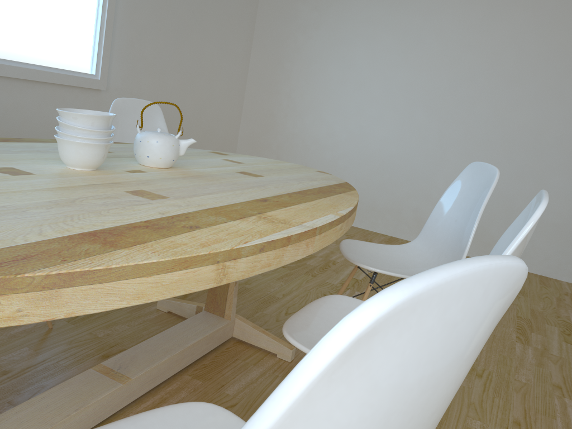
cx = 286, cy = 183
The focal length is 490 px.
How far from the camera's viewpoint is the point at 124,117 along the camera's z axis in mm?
2607

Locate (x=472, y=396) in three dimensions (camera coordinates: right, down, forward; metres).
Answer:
(0.73, 0.83, 1.93)

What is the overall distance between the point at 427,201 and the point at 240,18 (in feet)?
7.98

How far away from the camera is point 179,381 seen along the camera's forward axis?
1708mm

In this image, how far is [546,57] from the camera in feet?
12.7

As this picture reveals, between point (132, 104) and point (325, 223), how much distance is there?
1.78 metres

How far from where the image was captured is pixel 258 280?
2807 mm

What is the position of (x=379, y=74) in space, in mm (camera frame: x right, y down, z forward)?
(843, -984, 4452)

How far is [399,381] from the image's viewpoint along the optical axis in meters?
0.31

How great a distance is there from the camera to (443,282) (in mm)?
299

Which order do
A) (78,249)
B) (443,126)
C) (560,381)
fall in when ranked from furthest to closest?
(443,126) → (560,381) → (78,249)

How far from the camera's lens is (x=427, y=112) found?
4293mm

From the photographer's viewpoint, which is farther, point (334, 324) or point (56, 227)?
point (334, 324)

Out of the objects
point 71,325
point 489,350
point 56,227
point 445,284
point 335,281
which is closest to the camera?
point 445,284

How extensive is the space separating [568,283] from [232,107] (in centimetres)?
331

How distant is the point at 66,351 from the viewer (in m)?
1.78

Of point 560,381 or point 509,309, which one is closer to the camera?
point 560,381

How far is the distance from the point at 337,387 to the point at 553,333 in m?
2.97

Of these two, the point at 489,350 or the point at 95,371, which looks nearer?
the point at 95,371

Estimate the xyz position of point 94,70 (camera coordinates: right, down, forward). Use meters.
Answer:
(-1.27, -0.74, 3.27)

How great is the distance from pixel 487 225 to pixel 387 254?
2441mm

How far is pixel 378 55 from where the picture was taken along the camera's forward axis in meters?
4.45

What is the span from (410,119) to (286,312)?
252cm
